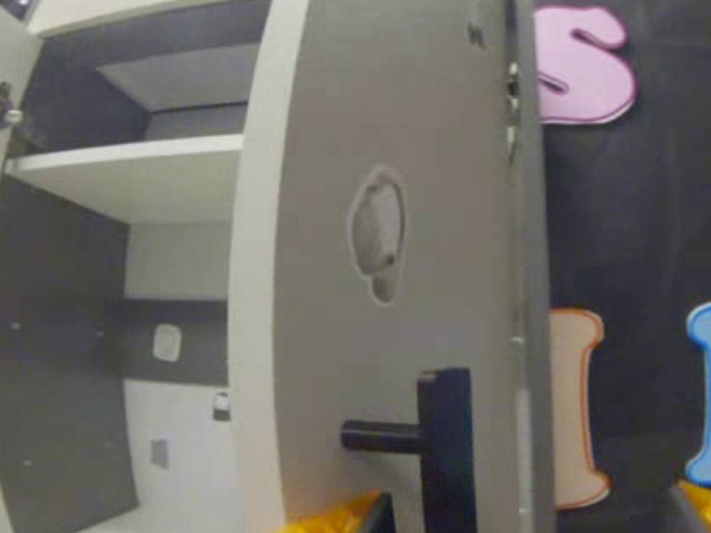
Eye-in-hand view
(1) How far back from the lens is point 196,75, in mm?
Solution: approx. 640 millimeters
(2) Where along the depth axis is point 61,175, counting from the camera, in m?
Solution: approx. 0.518 meters
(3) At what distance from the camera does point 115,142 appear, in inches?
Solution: approx. 27.1 inches
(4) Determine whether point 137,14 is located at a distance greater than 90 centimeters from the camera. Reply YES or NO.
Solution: NO
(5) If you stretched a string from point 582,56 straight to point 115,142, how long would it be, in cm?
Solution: approx. 68.6 centimeters
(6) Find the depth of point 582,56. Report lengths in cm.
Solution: approx. 72.4 centimeters
